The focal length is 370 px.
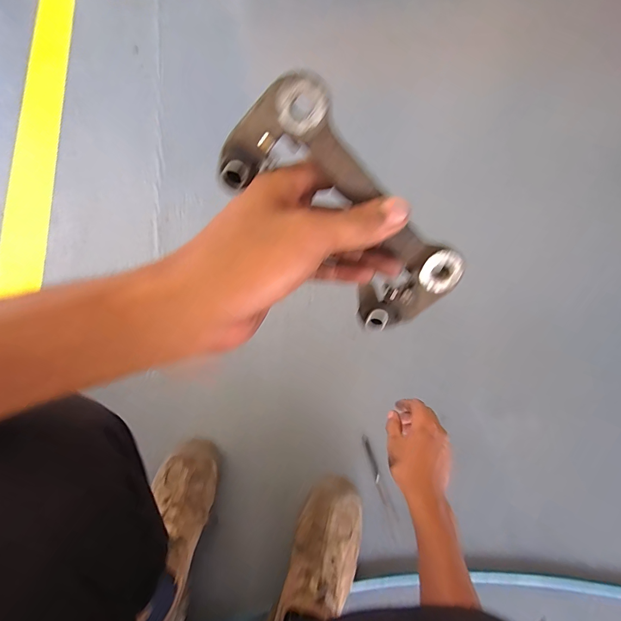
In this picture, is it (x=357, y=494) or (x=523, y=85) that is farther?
(x=523, y=85)

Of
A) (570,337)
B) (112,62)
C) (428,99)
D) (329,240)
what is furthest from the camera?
(428,99)

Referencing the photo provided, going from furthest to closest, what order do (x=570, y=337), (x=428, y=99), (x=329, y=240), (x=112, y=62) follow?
(x=428, y=99) > (x=112, y=62) > (x=570, y=337) > (x=329, y=240)

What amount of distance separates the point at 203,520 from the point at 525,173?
49.96 inches

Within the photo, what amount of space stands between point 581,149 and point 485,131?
275 millimetres

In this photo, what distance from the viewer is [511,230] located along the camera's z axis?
46.77 inches

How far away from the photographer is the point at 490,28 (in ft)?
3.605

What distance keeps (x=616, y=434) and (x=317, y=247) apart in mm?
898

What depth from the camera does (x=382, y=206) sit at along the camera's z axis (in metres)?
0.217

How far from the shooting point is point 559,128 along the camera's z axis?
1098mm

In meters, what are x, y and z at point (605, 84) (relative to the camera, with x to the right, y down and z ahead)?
(0.798, -0.611, 1.009)

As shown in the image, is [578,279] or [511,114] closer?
[578,279]

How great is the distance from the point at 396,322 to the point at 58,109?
1178 mm

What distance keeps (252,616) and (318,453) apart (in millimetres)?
266

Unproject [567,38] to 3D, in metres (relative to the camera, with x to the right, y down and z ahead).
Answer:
(0.710, -0.749, 1.029)

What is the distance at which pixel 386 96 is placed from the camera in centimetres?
124.2

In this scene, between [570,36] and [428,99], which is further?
[428,99]

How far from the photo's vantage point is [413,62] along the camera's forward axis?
3.884 ft

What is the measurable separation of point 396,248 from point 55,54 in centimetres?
136.6

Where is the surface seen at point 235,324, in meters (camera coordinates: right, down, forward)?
(-0.040, 0.007, 0.198)

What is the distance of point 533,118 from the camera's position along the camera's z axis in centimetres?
113.0

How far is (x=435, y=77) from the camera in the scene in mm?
1193

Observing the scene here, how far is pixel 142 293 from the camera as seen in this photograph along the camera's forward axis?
0.175m
